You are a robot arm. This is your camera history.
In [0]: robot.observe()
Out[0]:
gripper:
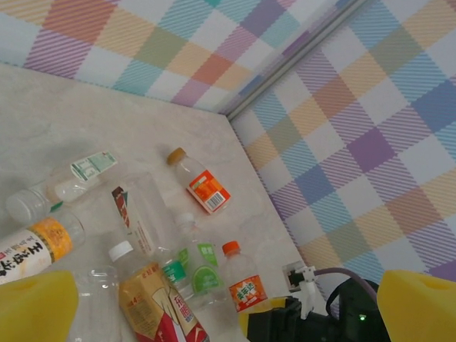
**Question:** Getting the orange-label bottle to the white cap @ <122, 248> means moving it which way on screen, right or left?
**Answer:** left

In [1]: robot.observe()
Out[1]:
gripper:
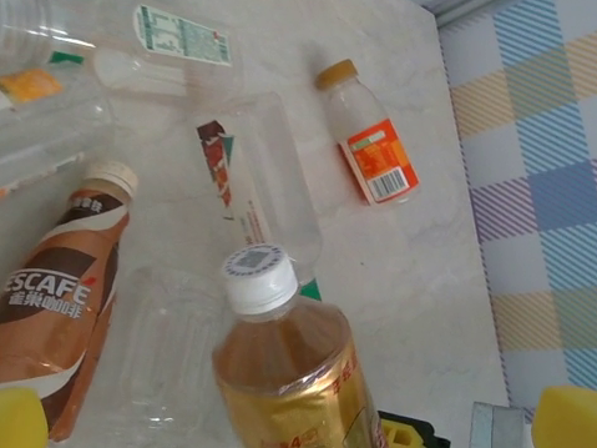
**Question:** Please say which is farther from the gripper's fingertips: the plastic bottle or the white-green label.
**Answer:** white-green label

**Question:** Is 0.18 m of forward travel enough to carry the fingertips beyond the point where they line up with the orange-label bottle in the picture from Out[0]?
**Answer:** no

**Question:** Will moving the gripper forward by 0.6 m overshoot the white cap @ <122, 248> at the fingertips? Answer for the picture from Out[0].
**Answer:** yes

